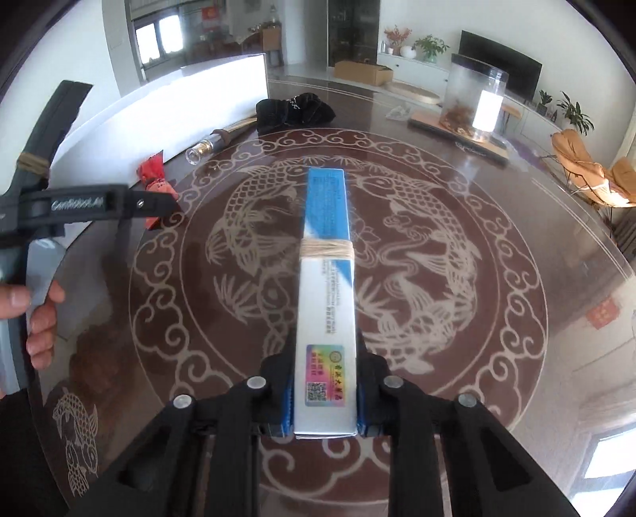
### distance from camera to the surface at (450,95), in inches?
Roughly 9.6 in.

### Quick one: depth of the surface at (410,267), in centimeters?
Looks like 15.5 cm.

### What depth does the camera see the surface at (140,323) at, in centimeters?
Estimated at 13.3 cm.

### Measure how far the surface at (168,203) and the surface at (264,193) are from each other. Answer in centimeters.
Around 8.1 cm.

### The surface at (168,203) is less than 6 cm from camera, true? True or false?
false

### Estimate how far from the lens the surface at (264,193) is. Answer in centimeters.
It's 19.8 cm away.

